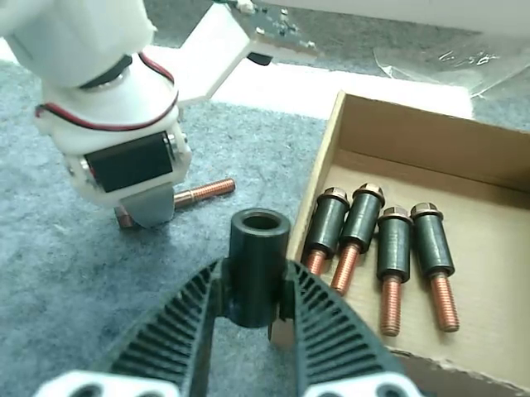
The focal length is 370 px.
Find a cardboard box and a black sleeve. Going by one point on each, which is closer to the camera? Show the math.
Cardboard box: at (413, 136), depth ≈ 25.2 cm
Black sleeve: at (258, 240), depth ≈ 11.5 cm
Compare the depths: 11.5 < 25.2
Closer to the camera: black sleeve
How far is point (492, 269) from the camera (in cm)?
22.3
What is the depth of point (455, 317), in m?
0.194
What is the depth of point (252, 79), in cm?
32.9
